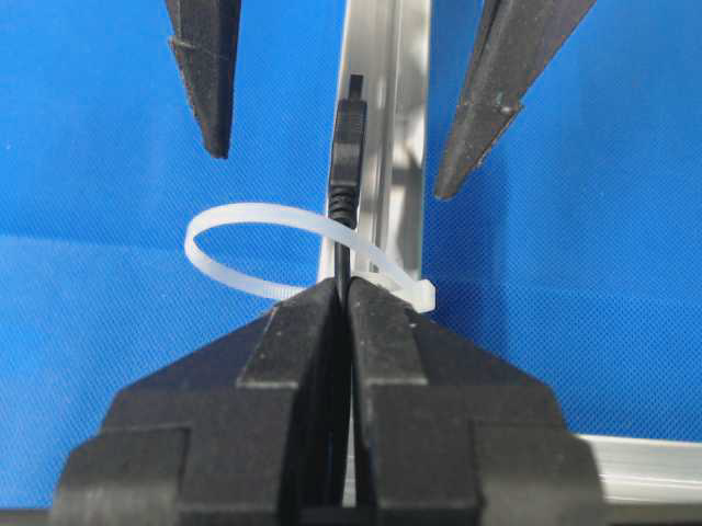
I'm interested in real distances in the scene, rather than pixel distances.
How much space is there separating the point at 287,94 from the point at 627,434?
0.167m

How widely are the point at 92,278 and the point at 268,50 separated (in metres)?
0.113

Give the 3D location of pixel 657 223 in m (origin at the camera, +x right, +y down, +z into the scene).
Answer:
(0.106, -0.017, 0.243)

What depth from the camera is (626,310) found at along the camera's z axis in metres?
0.229

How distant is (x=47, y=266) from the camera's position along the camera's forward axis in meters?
0.239

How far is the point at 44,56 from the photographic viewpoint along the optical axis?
28.1cm

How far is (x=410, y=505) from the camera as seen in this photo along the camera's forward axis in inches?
2.62

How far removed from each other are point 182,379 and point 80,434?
0.473ft

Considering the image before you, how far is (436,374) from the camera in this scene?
9.1 centimetres

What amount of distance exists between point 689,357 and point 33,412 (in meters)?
0.203

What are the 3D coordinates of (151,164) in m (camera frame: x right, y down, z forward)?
(-0.070, -0.039, 0.257)

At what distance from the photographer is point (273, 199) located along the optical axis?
0.818 ft

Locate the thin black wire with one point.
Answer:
(348, 148)

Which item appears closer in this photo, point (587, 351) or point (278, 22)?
point (587, 351)

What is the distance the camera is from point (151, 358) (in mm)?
224

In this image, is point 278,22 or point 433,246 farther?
point 278,22

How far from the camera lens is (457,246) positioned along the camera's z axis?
241 millimetres

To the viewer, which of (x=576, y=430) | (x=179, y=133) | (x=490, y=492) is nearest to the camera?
(x=490, y=492)
